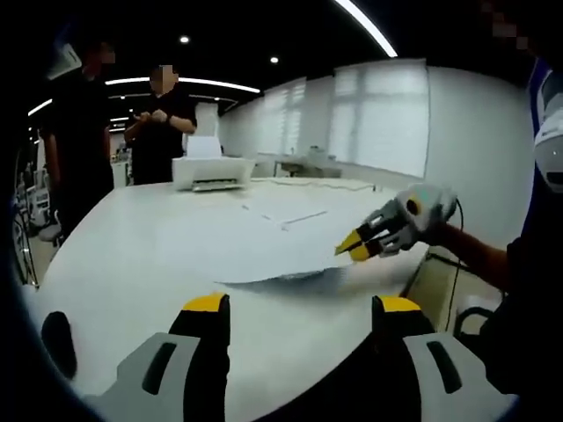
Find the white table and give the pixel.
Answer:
(114, 255)

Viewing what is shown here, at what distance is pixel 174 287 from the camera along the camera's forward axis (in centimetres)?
20.6

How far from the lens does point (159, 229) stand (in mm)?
355

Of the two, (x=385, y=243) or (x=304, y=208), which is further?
(x=304, y=208)

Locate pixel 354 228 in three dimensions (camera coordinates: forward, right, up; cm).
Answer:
(53.0, 16.9, -5.0)

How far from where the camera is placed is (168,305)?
0.560 feet

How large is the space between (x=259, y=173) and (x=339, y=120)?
7.790 ft

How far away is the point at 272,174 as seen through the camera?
403.2cm

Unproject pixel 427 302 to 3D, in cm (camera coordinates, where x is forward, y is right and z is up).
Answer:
(112.1, 108.5, -76.2)

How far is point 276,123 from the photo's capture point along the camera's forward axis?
378.9cm

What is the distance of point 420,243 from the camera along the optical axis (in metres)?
0.46

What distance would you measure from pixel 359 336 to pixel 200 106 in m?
6.21

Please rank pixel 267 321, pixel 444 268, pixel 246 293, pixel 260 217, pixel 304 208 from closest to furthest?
pixel 267 321, pixel 246 293, pixel 260 217, pixel 304 208, pixel 444 268

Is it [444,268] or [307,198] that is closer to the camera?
[307,198]

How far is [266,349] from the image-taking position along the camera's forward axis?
0.15 meters

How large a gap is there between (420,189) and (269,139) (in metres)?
4.19

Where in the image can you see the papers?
(246, 246)

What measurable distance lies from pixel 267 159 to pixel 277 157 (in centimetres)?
34.5

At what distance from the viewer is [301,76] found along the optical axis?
122.54 inches

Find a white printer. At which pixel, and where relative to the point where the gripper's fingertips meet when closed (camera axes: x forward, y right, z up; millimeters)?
(213, 169), offset (697, -402, 255)
